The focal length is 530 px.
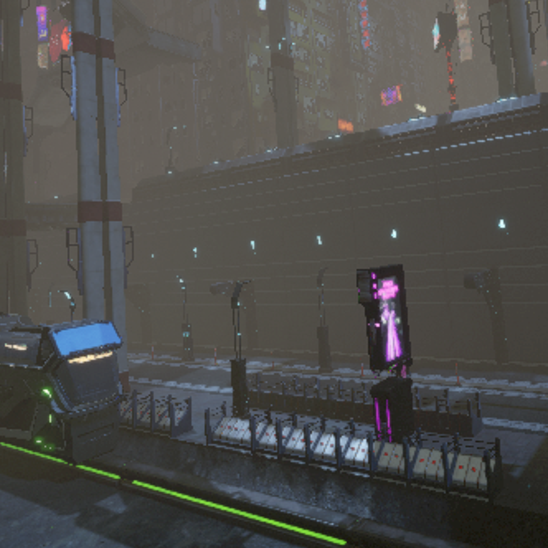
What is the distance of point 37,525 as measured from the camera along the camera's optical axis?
19445mm

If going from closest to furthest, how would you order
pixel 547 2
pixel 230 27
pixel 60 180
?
pixel 547 2
pixel 230 27
pixel 60 180

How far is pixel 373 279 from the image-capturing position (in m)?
16.9

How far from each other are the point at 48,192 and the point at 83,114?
56879 millimetres

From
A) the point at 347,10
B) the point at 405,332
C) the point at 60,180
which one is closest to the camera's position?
the point at 405,332

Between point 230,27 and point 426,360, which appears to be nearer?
point 426,360

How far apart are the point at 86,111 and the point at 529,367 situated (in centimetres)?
2629

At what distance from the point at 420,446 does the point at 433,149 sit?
18676 mm

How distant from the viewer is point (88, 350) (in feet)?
73.1

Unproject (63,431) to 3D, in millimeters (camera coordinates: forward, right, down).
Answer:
(22241, -7596, 5602)

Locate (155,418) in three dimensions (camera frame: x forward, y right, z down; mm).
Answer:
(23933, -4631, 5699)

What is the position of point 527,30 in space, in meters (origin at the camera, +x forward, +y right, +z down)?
(28.49, 15.37, -14.77)

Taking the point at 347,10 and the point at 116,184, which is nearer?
the point at 116,184

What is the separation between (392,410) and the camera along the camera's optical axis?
17.2 meters

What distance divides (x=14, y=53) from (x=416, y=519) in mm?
36704

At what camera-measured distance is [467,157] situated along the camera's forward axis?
2761 cm

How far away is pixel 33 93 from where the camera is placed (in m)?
60.8

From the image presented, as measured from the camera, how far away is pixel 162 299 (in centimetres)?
4629

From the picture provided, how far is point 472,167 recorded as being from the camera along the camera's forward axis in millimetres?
27433

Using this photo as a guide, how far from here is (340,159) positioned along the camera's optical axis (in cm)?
3391

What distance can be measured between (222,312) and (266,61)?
29.5 metres

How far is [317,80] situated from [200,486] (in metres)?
54.2
